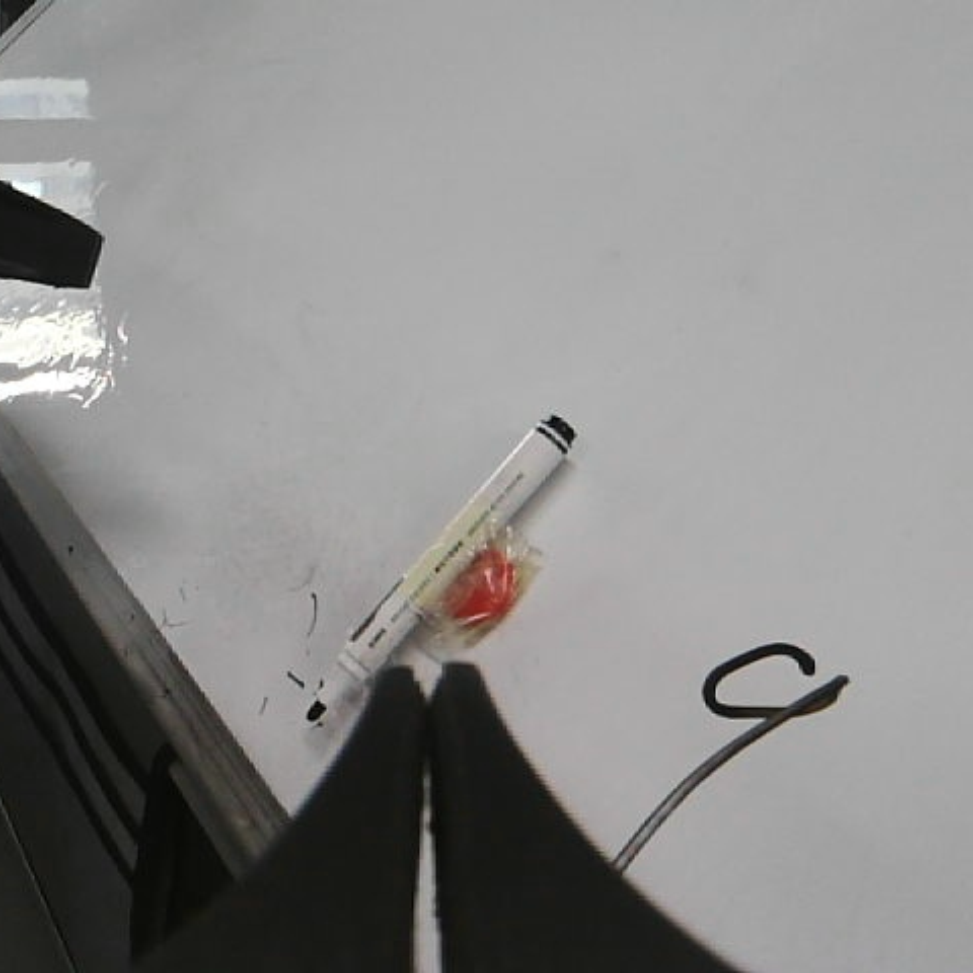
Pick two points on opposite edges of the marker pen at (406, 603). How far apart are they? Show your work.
Real size ≈ 14.2 cm
Endpoints: (308, 715), (566, 421)
Apparent size = sqrt((566 - 308)^2 + (715 - 421)^2) = 391 px
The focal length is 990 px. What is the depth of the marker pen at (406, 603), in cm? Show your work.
Depth = focal length * real size / apparent size = 990 * 14.2 / 391 = 36.0 cm
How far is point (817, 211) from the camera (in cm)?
36.4
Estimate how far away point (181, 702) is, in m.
0.39
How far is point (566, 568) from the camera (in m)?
0.34
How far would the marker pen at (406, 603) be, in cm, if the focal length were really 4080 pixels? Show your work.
Depth = focal length * real size / apparent size = 4080 * 14.2 / 391 = 148.2 cm
